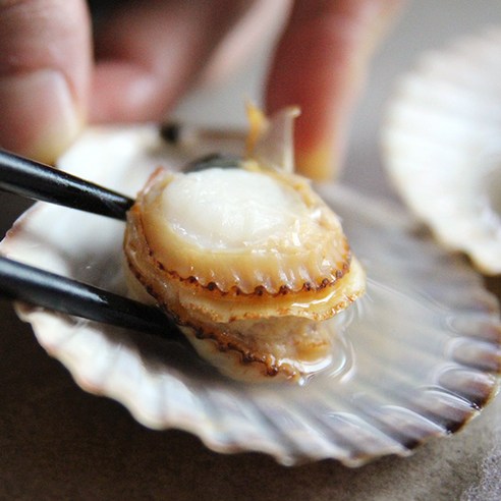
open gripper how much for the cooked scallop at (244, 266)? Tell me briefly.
Something like 0.038m.
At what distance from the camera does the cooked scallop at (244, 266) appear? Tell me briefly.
That's 0.175m.
